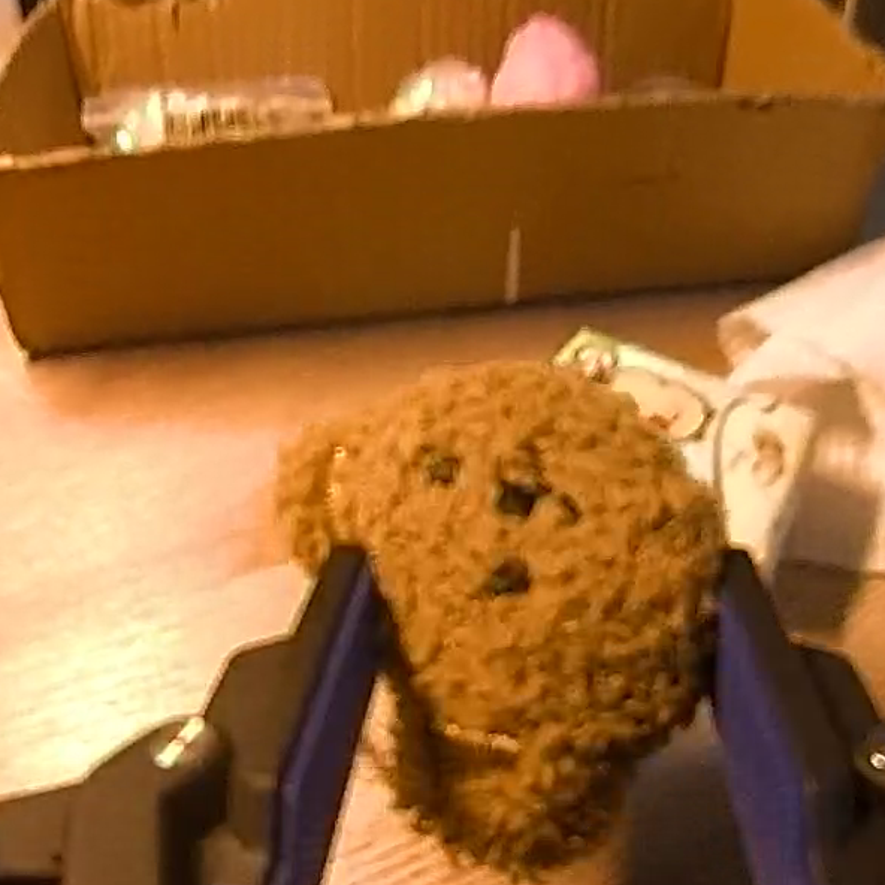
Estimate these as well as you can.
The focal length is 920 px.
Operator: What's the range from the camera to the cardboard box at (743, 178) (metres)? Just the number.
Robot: 0.246
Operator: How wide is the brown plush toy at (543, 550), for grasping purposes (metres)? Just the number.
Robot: 0.045
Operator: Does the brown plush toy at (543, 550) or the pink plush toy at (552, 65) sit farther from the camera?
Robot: pink plush toy
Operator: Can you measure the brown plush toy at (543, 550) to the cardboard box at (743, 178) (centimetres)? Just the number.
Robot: 16.3
